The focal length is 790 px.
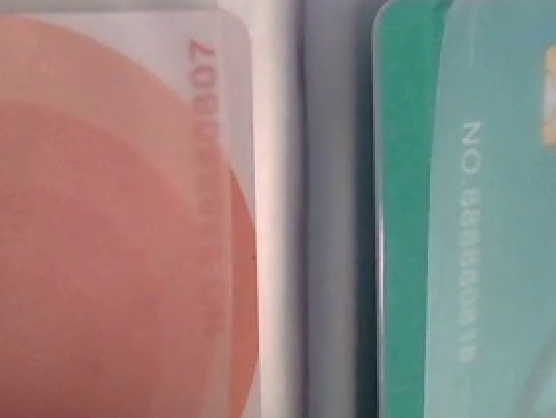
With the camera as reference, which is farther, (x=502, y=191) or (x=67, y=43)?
(x=502, y=191)

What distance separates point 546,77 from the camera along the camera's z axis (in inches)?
3.49

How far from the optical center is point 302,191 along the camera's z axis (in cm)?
8.2

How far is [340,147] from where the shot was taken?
0.081 meters

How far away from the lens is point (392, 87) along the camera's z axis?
78 mm

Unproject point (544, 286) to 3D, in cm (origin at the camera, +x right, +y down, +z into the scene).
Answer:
(3.3, 0.9, 9.4)

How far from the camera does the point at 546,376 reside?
0.097 metres

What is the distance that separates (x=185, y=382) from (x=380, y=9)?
1.63 inches

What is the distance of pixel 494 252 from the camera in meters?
0.088

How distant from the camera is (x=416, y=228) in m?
0.082

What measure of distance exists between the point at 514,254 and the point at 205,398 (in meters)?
0.039

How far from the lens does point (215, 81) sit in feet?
0.244

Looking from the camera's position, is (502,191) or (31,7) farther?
(502,191)

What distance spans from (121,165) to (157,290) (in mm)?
12

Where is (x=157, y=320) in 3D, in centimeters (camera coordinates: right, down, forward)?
(-1.1, 1.0, 7.4)

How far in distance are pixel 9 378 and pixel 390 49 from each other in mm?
46

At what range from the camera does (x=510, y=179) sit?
0.088m

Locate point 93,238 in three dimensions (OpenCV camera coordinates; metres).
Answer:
(-0.016, 0.003, 0.069)

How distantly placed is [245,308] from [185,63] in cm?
2.4
